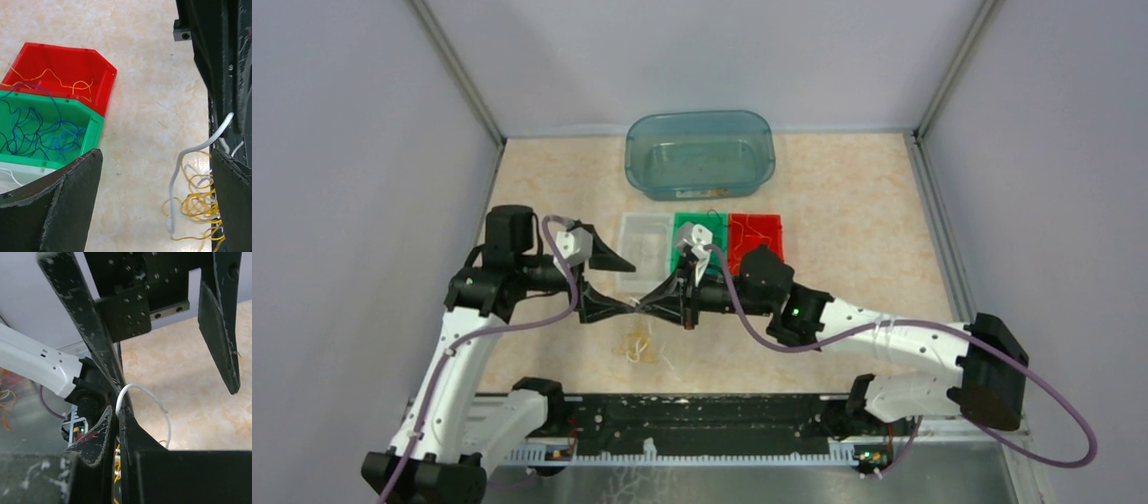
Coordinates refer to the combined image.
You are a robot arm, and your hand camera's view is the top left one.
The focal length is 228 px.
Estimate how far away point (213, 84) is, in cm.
12.7
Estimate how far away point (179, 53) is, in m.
0.555
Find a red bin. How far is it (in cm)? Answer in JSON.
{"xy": [103, 71], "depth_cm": 46.9}
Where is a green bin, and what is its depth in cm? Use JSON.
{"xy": [87, 122], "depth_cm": 41.4}
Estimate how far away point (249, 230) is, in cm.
8.7
